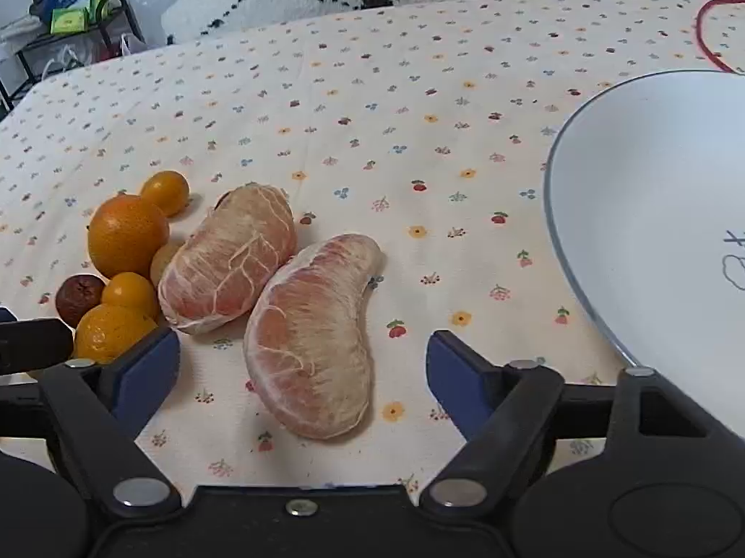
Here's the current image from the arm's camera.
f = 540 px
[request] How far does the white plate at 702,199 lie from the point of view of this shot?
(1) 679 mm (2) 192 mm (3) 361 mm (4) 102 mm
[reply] 2
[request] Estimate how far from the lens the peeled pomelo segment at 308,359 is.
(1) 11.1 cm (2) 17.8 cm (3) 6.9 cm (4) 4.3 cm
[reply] 2
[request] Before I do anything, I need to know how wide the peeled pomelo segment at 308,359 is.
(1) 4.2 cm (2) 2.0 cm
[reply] 1
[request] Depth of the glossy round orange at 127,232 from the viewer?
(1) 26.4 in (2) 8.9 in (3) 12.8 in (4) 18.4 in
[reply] 2
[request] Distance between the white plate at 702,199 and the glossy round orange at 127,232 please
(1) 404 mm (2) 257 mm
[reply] 2
